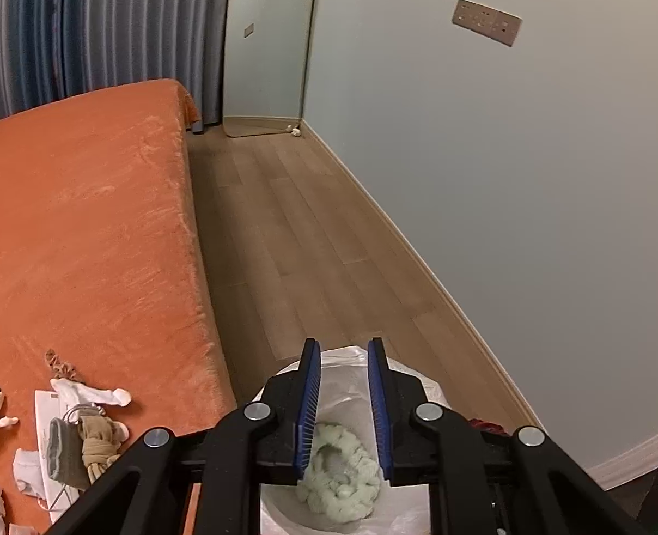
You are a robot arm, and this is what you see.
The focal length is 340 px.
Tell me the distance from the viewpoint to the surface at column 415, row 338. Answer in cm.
Looks like 105.6 cm.
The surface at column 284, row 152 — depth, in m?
I'd estimate 1.753 m.
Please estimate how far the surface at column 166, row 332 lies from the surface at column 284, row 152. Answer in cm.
152.7 cm
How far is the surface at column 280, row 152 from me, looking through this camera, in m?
The surface at column 280, row 152 sits about 1.757 m away.
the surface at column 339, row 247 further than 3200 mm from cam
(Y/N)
N
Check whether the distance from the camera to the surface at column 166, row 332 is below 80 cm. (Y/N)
Y
